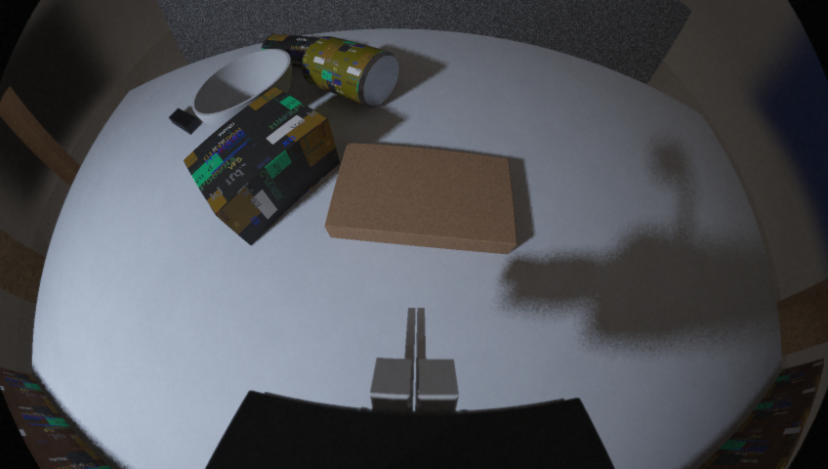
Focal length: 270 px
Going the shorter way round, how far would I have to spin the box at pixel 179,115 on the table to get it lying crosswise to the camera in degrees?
Roughly 29 deg
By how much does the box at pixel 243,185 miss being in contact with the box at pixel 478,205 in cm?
Roughly 1 centimetre
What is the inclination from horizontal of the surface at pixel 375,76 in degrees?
Roughly 90 deg
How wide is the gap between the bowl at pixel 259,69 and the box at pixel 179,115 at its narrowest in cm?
Roughly 4 centimetres
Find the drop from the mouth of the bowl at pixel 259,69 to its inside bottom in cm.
Roughly 6 centimetres
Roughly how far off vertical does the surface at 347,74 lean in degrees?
Roughly 31 deg
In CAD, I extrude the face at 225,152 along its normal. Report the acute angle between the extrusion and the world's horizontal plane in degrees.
Roughly 90 deg
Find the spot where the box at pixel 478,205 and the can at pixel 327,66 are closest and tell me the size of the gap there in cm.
Roughly 6 centimetres
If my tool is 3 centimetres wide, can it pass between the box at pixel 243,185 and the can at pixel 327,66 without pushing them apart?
Yep
